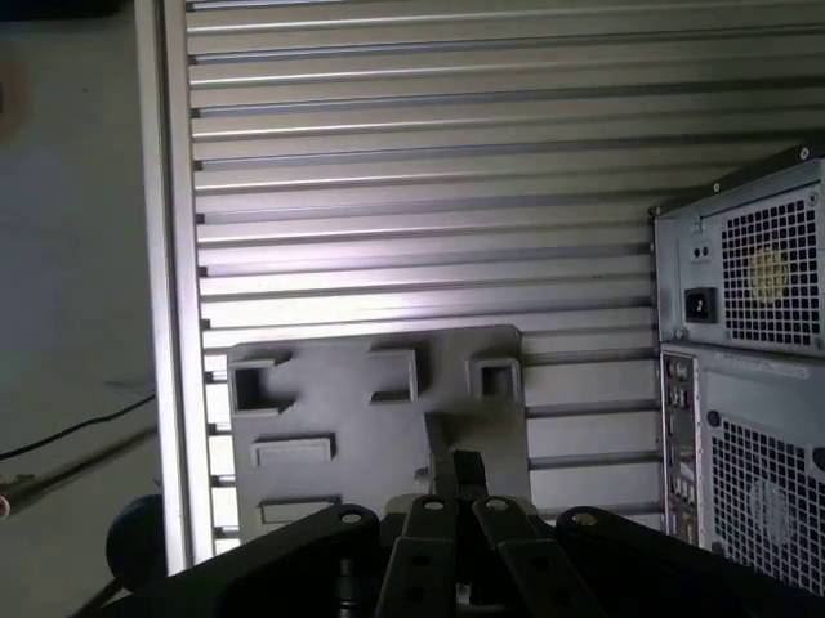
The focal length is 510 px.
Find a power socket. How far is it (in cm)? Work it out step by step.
Location: (700, 304)
Endpoints: (700, 287), (700, 322)
Size in the image = 322 − 287 = 35 px
Actual size ≈ 2.4 cm
Depth = focal length × actual size ÷ size in the image = 510 × 2.4 ÷ 35 = 35.0 cm
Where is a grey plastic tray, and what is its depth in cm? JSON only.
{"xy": [374, 430], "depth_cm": 37.4}
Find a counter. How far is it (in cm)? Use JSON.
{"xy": [413, 192], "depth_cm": 37.9}
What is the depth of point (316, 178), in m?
0.380
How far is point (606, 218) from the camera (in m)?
0.378
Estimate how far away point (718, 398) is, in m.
0.304
